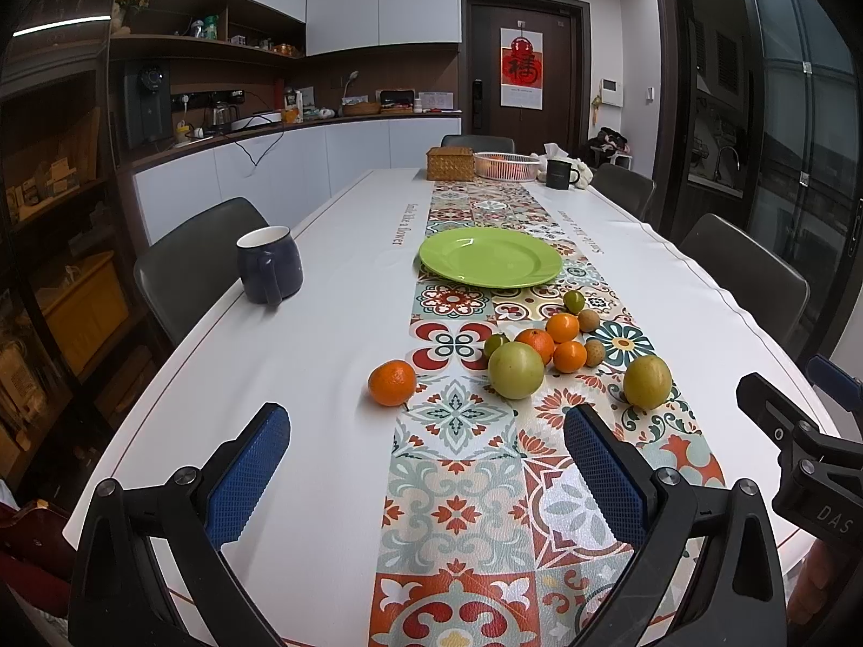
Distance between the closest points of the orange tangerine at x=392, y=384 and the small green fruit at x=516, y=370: 60 millimeters
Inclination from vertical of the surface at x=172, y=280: 31°
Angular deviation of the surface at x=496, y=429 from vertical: 90°
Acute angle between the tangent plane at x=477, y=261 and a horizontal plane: 3°
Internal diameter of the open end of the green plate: 191 millimeters
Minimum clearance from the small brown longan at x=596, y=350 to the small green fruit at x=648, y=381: 39 millimeters
